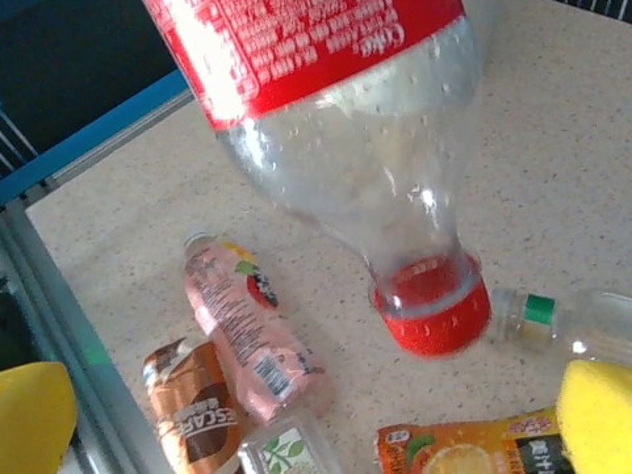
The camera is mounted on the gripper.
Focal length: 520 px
(1) How far am I from the pink-labelled plastic bottle at <276, 373>, measured at the fingertips? A rough figure will do.
Solution: 0.30 m
